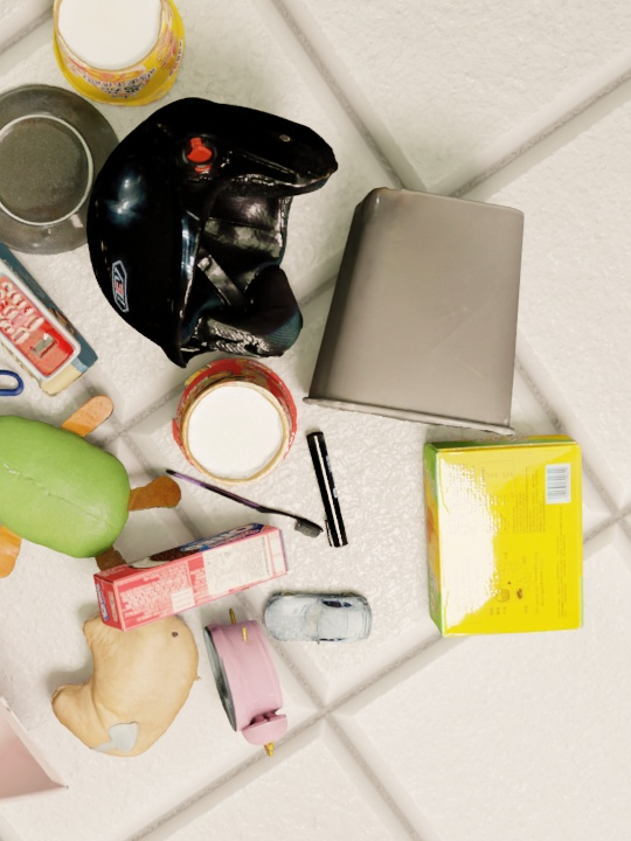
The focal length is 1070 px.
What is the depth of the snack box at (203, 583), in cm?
113.1
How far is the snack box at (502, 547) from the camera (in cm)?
117.0
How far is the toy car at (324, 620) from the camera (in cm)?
119.9
